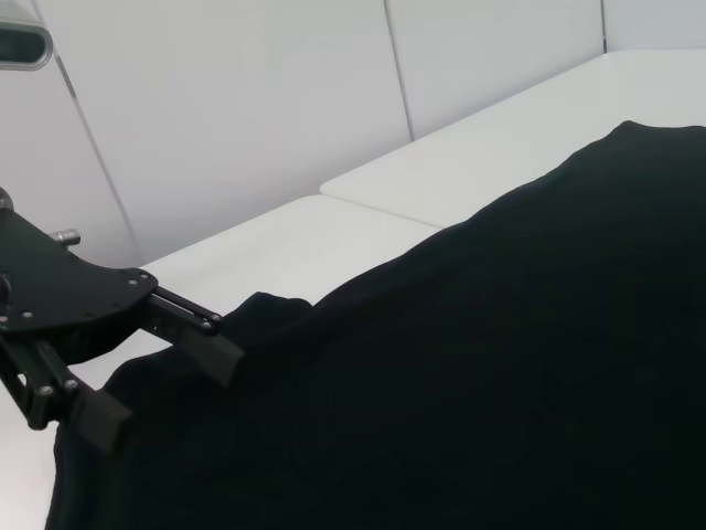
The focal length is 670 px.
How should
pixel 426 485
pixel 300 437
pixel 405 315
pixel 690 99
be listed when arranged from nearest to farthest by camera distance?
pixel 426 485 < pixel 300 437 < pixel 405 315 < pixel 690 99

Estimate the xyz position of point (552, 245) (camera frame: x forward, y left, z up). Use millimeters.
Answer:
(542, -156, 17)

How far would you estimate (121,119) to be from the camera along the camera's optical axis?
713mm

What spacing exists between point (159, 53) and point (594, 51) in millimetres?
675

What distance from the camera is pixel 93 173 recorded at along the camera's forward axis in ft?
2.34

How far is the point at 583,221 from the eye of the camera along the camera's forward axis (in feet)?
1.86

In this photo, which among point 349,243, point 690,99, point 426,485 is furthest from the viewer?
point 690,99

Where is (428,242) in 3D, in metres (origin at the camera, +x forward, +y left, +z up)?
(0.594, -0.061, 0.021)

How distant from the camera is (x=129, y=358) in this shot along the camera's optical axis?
53.9 centimetres

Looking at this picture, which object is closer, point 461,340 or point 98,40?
point 461,340

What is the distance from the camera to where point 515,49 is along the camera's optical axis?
976 millimetres

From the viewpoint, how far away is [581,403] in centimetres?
36.9

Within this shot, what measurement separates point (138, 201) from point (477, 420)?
0.51 meters

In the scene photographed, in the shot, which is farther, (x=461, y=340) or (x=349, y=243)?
(x=349, y=243)

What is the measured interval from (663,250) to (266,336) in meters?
0.30

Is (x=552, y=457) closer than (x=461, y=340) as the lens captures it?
Yes

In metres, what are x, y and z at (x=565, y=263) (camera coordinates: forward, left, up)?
(0.512, -0.157, 0.002)

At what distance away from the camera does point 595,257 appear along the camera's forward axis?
508 mm

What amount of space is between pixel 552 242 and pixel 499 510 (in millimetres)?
284

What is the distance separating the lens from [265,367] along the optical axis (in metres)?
0.46

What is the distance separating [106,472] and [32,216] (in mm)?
386

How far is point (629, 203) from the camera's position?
22.63 inches

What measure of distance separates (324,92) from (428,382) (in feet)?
1.69
